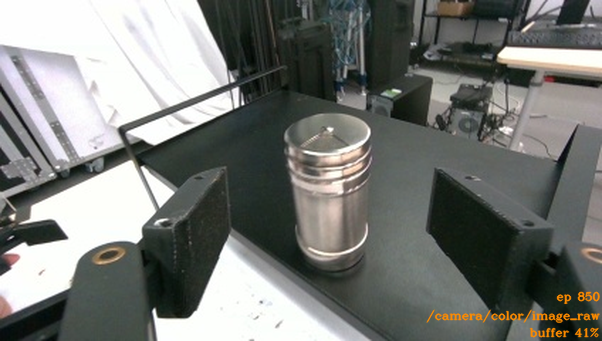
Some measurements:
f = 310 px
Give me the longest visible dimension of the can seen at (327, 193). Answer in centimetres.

Best guess, 8.6 cm.

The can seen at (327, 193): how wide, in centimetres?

It's about 3.6 cm across.

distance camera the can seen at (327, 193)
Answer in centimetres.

Roughly 14.3 cm.

